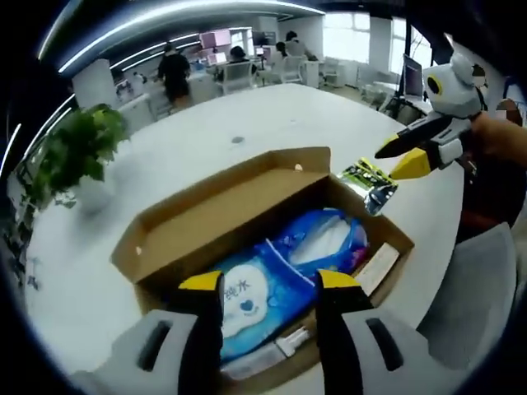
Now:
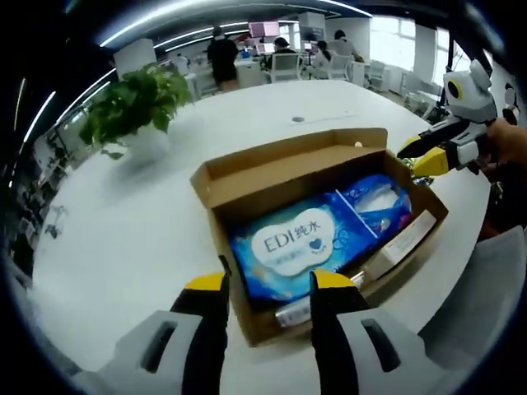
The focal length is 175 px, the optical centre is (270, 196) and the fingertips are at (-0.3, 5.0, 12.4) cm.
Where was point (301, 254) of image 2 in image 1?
[233, 317]
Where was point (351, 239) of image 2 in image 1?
[288, 294]
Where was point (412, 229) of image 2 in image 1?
[371, 267]
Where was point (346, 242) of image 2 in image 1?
[282, 299]
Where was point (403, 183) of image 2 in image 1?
[353, 213]
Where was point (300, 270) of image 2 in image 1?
[235, 332]
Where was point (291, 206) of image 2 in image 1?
[219, 264]
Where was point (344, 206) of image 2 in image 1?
[276, 259]
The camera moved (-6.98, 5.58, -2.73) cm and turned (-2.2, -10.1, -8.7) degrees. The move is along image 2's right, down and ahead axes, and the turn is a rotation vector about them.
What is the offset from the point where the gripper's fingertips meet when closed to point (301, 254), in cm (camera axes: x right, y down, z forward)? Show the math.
In image 1: (233, 317)
Lens distortion: too large to triangulate
Depth by eye ≈ 20.1 cm
Right of the camera ≈ 3.8 cm
Down from the camera ≈ 7.1 cm
From the fingertips = (right, down, depth) - fingertips = (3.8, 7.1, 20.1) - (-0.3, 5.0, 12.4) = (4.1, 2.1, 7.7) cm
If I closed now, would that point be between the fingertips? no
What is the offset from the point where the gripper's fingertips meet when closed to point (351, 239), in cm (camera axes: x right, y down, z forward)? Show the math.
In image 1: (288, 294)
Lens distortion: too large to triangulate
Depth by eye ≈ 20.3 cm
Right of the camera ≈ 10.5 cm
Down from the camera ≈ 5.5 cm
From the fingertips = (right, down, depth) - fingertips = (10.5, 5.5, 20.3) - (-0.3, 5.0, 12.4) = (10.8, 0.5, 7.9) cm
If I closed now, would that point be between the fingertips? no
